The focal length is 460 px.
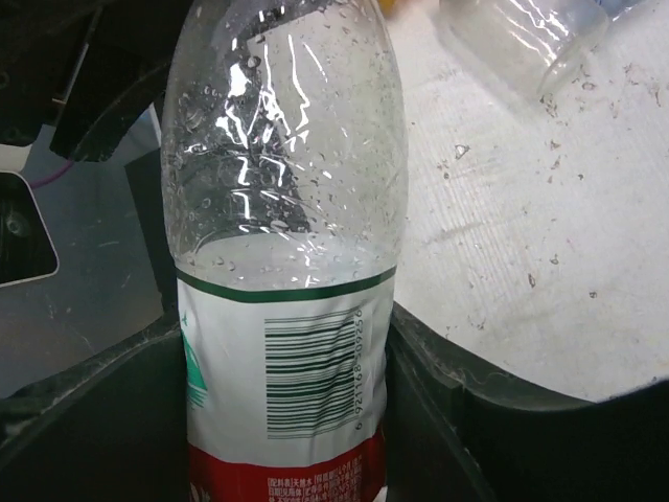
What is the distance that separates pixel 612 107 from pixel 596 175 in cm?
5.7

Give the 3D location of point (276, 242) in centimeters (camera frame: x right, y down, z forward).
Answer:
(-1.2, -0.2, 9.1)

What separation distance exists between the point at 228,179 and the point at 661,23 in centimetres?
43.5

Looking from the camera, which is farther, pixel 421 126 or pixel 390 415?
pixel 421 126

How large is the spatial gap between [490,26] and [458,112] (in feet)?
0.266

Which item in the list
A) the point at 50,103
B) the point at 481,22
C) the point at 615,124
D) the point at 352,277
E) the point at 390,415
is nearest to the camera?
the point at 352,277

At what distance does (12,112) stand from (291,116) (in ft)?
0.312

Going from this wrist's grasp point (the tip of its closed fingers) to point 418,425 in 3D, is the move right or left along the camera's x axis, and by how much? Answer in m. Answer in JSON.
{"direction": "right", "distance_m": 0.031}

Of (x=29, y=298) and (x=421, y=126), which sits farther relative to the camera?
(x=29, y=298)

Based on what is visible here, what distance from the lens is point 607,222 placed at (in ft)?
1.206

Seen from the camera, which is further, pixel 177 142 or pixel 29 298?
pixel 29 298

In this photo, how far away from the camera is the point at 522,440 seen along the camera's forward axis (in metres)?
0.052

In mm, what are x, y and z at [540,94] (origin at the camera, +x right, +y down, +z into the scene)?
(172, -131, 390)

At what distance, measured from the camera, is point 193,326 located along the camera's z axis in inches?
3.78

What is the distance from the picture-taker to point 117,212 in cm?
45.5

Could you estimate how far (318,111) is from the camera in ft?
0.303

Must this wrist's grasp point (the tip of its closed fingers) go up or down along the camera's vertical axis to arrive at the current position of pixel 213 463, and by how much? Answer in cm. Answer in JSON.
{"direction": "down", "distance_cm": 2.9}

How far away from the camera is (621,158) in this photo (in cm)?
37.2

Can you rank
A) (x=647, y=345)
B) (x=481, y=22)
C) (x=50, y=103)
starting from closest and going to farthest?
(x=50, y=103)
(x=647, y=345)
(x=481, y=22)

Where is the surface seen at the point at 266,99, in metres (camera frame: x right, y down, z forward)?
(-0.014, -0.031, 0.091)

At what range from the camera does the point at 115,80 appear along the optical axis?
0.136 meters

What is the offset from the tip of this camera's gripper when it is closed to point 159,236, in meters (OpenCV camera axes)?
(-0.162, -0.032, 0.295)

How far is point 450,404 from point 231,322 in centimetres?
4.3

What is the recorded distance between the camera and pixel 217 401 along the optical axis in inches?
3.70

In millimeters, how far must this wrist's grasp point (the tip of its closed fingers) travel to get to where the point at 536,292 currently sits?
283

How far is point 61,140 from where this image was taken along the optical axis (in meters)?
0.143

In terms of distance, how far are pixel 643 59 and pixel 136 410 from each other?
45.0 centimetres
